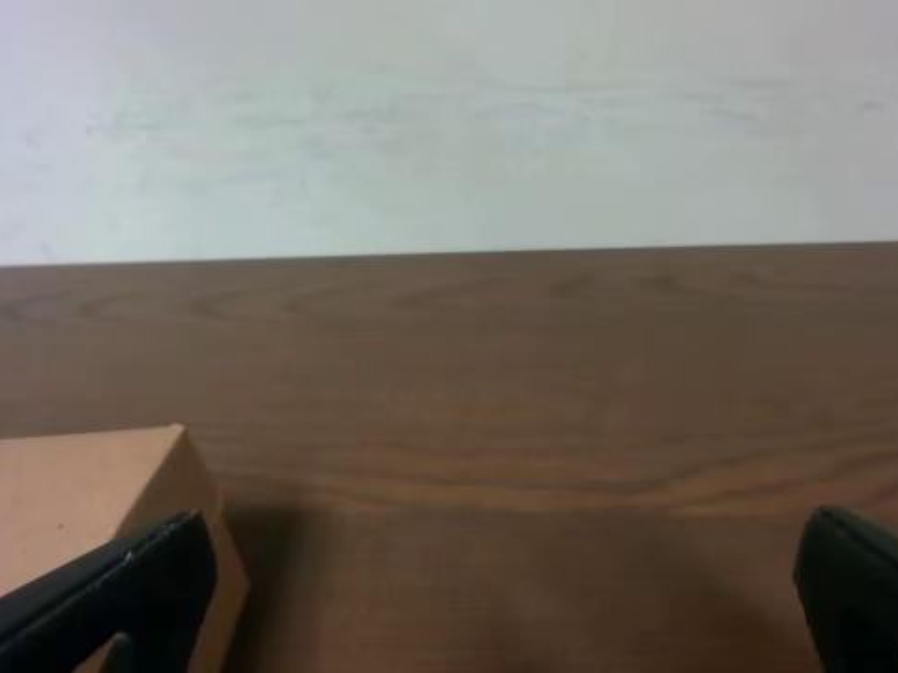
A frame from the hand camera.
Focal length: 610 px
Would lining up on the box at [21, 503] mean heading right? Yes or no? no
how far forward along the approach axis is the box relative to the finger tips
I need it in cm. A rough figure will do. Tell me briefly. 9 centimetres.
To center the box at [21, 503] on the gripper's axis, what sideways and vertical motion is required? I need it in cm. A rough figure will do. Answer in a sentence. Go 16 centimetres left and 6 centimetres down.
